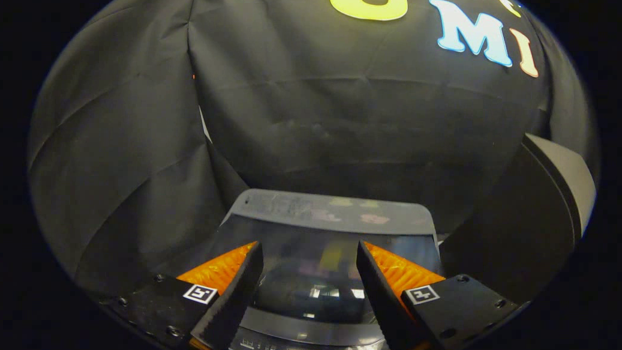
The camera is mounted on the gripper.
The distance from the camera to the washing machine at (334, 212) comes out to thirty-three centimetres.
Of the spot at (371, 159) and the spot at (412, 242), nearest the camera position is the spot at (412, 242).
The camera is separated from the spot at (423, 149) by sixty-seven centimetres.
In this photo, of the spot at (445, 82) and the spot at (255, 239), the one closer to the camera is the spot at (255, 239).
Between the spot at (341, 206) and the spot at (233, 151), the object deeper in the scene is the spot at (233, 151).
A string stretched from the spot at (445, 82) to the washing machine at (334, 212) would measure sixty-six centimetres.
